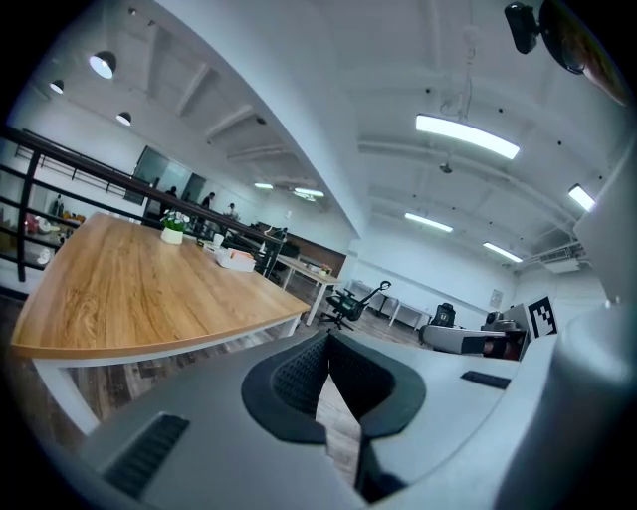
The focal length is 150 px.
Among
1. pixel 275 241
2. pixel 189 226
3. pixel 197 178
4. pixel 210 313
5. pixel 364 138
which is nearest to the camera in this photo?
pixel 210 313

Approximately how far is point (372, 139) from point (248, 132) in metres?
3.846

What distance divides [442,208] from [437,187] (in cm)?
79.7

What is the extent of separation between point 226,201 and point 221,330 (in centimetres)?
776.9

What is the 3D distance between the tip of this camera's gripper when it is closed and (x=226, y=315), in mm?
466

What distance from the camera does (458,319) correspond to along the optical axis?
366.0 cm

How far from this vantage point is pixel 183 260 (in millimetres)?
587

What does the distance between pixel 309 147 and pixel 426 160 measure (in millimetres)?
2243

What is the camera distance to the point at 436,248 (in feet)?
14.316

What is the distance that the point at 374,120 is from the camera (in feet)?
7.117

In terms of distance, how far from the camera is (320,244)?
5835 mm

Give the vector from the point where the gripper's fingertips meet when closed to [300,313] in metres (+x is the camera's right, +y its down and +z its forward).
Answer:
(-0.136, 0.261, 0.644)

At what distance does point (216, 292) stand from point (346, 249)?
5166 millimetres

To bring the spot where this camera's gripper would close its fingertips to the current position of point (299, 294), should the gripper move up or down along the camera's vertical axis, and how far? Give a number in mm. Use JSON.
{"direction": "down", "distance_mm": 934}

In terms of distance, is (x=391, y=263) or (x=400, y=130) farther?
(x=391, y=263)

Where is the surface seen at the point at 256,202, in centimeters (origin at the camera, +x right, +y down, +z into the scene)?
(-332.3, -247.3, 679.6)

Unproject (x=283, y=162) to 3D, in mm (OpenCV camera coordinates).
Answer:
(-1458, -3199, 4771)

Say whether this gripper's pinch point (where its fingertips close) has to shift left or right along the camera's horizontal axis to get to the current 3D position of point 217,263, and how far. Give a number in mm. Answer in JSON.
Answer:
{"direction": "left", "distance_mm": 658}

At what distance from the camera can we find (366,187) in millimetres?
4083

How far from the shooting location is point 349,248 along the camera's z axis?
5466mm

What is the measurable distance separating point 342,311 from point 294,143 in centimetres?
246.9

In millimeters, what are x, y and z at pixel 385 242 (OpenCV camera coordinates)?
(2131, -377, 5045)

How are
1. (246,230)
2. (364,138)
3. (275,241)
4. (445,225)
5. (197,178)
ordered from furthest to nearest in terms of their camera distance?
(197,178) > (445,225) > (364,138) > (275,241) > (246,230)

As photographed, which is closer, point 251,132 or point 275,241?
point 275,241

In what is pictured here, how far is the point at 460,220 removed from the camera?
3374mm

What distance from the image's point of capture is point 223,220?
1.311 m
